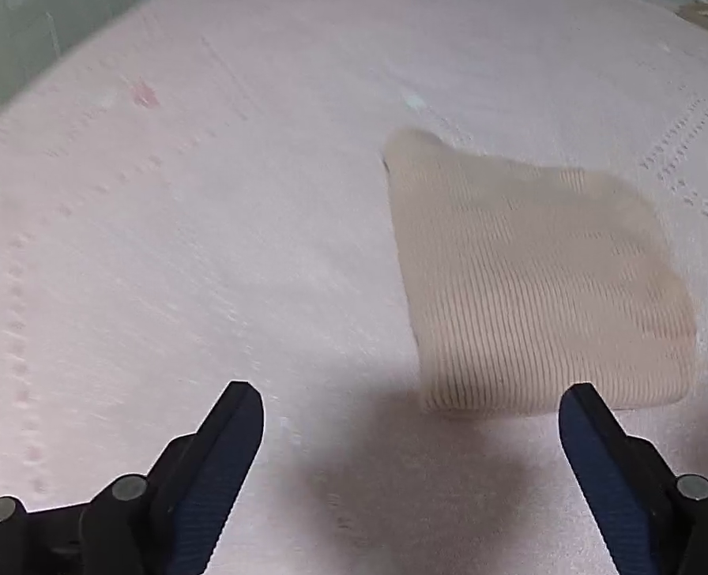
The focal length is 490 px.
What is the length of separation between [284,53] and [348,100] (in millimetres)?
200

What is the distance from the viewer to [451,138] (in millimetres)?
531

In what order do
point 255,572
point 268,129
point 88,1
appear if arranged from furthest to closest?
point 88,1 → point 268,129 → point 255,572

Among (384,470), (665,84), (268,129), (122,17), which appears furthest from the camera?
(122,17)

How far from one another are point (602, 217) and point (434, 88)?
0.35 meters

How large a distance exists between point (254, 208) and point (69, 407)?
0.807 feet

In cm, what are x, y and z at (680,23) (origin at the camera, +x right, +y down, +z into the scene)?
(93.1, -76.9, 102.4)

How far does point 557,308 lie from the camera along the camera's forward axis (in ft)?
0.98

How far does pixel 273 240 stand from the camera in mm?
422

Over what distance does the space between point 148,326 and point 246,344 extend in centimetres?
8.6

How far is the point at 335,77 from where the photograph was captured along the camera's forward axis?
2.086ft

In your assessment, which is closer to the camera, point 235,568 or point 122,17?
point 235,568

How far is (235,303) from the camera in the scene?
37.7cm

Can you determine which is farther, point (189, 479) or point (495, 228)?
point (495, 228)

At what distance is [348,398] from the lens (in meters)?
0.32

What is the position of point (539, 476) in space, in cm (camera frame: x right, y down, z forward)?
(11.2, 12.0, 27.3)

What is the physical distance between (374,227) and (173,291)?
18.3 centimetres

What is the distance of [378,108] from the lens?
574 mm

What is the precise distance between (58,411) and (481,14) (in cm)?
97.0

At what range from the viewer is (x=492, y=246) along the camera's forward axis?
33.9 cm

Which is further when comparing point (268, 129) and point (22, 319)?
point (268, 129)

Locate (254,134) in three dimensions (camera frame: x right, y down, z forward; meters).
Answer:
(-0.119, -0.175, 0.540)

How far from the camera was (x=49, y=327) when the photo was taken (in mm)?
361
